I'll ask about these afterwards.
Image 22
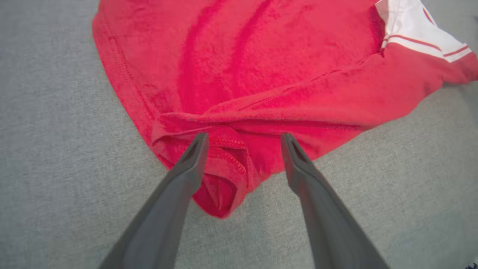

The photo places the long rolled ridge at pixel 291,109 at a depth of 15.4 cm.
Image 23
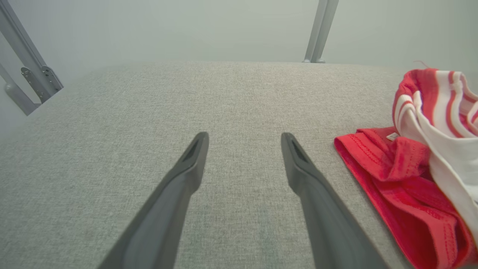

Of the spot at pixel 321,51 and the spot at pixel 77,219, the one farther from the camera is the spot at pixel 321,51.
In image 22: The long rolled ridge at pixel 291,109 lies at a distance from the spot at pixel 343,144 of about 6.3 cm.
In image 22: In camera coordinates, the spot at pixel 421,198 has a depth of 17.5 cm.
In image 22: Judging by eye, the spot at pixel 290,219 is 14.8 cm from the camera.
